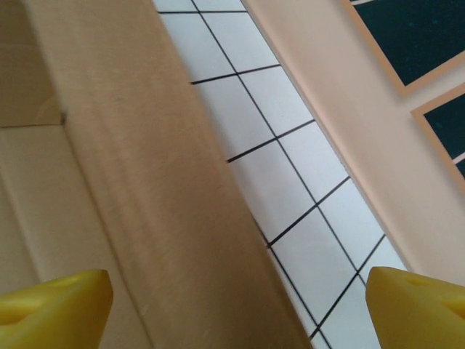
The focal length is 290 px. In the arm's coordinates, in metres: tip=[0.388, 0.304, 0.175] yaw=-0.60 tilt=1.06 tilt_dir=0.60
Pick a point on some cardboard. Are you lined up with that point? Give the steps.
Cardboard: pixel (27, 96)
Going straight down, the gripper lands at: (238, 283)
Error right in the picture ~ -0.096 m
Error up in the picture ~ 0.127 m
Picture right, in the arm's axes = (cos(yaw), sin(yaw)) = (cos(-0.60), sin(-0.60)) = (0.825, -0.565)
Picture up, in the arm's axes = (-sin(yaw), cos(yaw)) = (0.565, 0.825)
Move = error right * picture right + error up * picture up = -0.096 * (0.825, -0.565) + 0.127 * (0.565, 0.825) = (-0.007, 0.159) m
Target = tip + move = (0.388, 0.304) + (-0.007, 0.159) = (0.381, 0.463) m
Distance to move = sqrt((-0.007)**2 + 0.159**2) = 0.159 m
Lined up (within 0.02 m)? 0.159 >= 0.02, so no
